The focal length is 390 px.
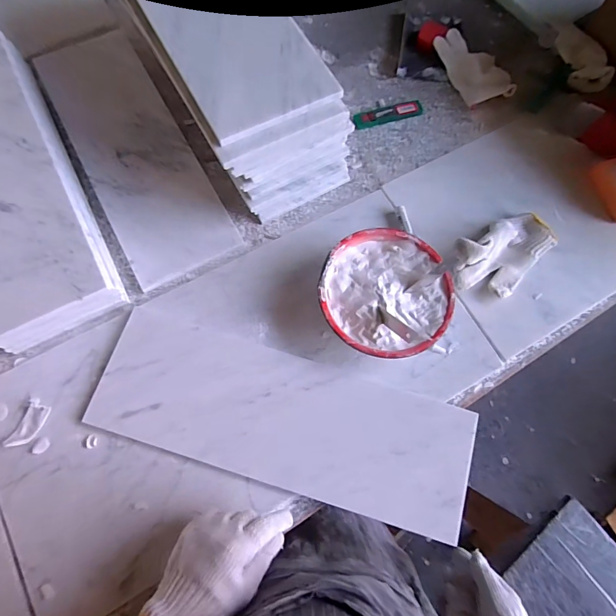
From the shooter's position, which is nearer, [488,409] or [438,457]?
[438,457]

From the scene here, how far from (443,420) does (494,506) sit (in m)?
0.437

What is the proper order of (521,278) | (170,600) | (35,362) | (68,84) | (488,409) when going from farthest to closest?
(488,409) > (68,84) > (521,278) > (35,362) > (170,600)

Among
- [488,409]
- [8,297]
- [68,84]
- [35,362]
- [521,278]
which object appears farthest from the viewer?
[488,409]

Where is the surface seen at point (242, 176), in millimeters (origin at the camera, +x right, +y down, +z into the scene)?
(-79, -158, 472)

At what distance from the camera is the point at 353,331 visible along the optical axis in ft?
1.591

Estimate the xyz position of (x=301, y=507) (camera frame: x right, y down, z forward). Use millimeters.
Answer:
(-8, 237, 465)

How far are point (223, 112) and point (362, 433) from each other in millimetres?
399

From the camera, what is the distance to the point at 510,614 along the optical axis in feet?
1.419

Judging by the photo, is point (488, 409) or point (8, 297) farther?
point (488, 409)

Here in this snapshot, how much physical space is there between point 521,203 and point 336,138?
0.310m

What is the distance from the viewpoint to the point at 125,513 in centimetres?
44.8

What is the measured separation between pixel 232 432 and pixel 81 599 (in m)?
0.227

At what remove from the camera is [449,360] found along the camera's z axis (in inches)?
20.09

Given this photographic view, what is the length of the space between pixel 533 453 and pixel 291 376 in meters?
1.056

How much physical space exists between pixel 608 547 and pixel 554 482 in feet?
2.125

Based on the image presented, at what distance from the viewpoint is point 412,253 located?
0.515 metres

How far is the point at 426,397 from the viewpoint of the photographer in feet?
1.622

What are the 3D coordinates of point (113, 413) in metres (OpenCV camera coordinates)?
(-0.231, 0.125, 0.464)

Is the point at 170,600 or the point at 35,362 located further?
the point at 35,362

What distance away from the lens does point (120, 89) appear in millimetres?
621

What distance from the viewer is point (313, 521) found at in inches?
21.13

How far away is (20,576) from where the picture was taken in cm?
42.4
